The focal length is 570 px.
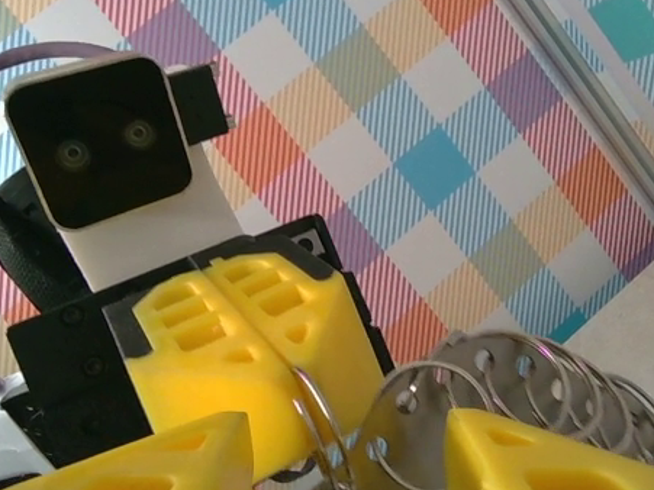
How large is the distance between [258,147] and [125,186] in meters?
0.614

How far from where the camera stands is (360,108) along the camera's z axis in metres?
0.779

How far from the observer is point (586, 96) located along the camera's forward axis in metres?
0.804

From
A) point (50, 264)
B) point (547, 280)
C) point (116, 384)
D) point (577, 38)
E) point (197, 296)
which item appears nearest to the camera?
point (197, 296)

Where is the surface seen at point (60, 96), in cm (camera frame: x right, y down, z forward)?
(-6.9, -3.9, 14.6)

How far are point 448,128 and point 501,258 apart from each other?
0.204 m

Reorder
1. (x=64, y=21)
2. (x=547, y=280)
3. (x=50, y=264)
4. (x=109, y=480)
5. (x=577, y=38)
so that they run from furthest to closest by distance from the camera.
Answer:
(x=547, y=280) → (x=577, y=38) → (x=64, y=21) → (x=50, y=264) → (x=109, y=480)

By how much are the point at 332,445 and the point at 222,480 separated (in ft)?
0.103

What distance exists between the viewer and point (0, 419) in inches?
12.58

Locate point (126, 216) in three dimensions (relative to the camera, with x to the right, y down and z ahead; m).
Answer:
(-0.058, -0.008, 0.166)

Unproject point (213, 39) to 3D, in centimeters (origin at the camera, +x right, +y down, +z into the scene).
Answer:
(-14.9, -27.1, 74.4)

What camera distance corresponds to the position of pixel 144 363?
11.4cm

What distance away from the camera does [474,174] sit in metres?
0.811

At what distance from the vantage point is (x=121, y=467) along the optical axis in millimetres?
74

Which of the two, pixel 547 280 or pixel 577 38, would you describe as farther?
pixel 547 280

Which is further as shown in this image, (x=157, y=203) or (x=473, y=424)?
(x=157, y=203)

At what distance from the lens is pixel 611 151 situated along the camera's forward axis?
2.741 feet

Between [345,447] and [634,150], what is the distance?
86.4 cm

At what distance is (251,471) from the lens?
9.6 cm

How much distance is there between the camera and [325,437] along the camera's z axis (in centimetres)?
10.1

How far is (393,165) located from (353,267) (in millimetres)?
153

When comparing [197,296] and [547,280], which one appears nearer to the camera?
[197,296]

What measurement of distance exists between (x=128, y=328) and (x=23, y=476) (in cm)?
29.4
